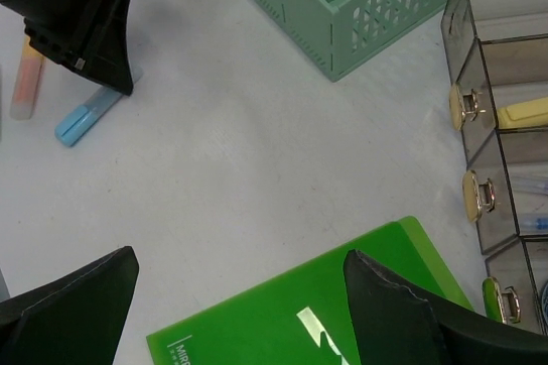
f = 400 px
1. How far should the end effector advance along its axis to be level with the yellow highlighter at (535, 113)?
7.4 inches.
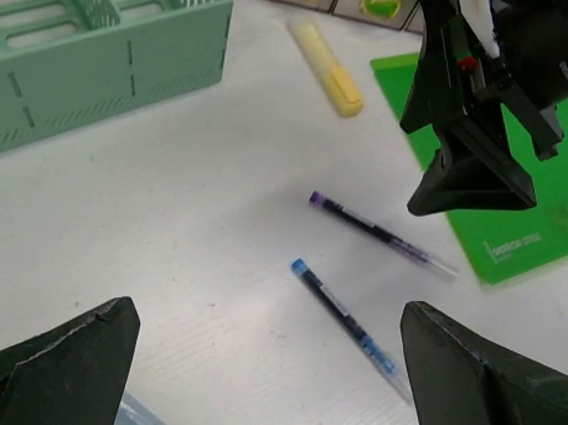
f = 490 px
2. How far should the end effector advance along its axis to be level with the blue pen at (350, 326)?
4.5 inches.
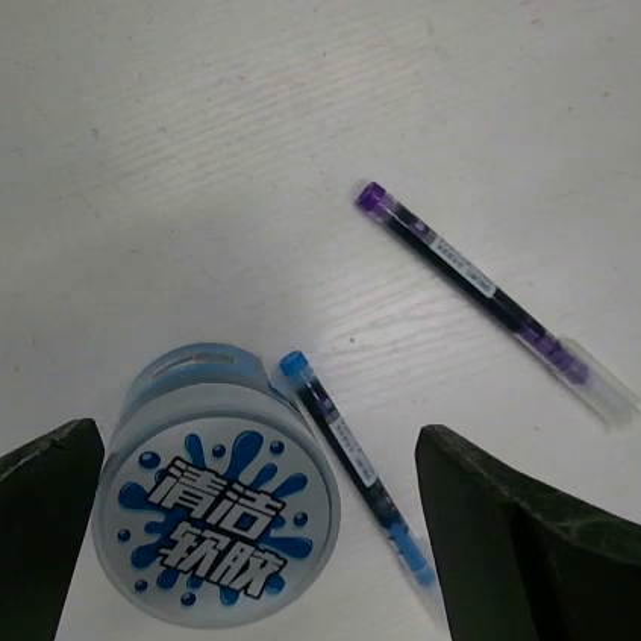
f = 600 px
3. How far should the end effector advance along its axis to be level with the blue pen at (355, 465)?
1.4 inches.
